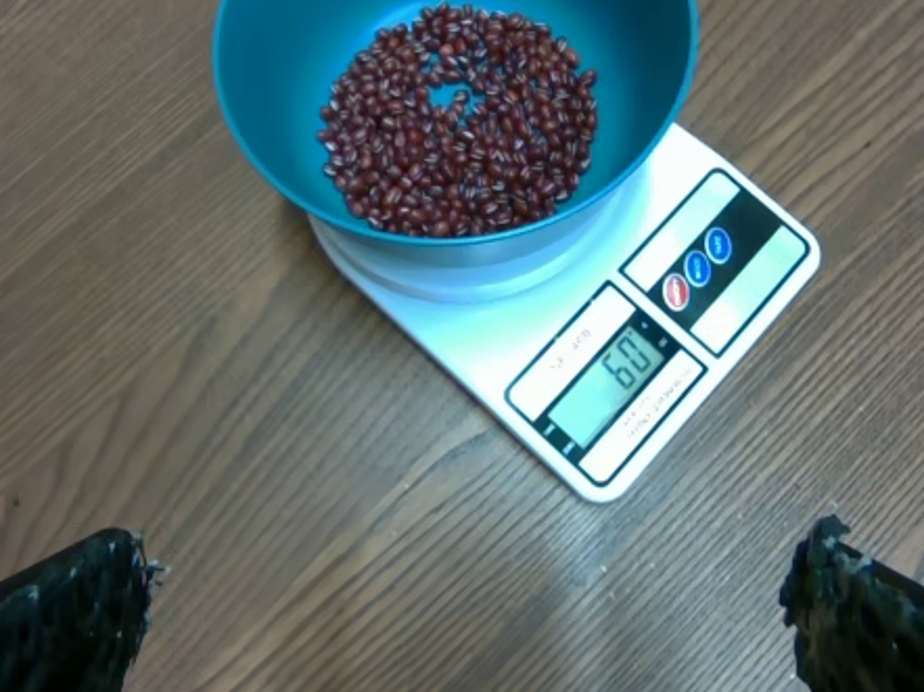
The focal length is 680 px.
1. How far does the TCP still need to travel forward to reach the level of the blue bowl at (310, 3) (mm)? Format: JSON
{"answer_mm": 239}
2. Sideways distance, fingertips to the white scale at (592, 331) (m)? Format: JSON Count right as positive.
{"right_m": 0.047}
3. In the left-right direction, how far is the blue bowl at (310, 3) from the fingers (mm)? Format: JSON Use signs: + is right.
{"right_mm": -69}
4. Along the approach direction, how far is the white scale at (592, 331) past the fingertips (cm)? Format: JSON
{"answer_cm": 18.2}
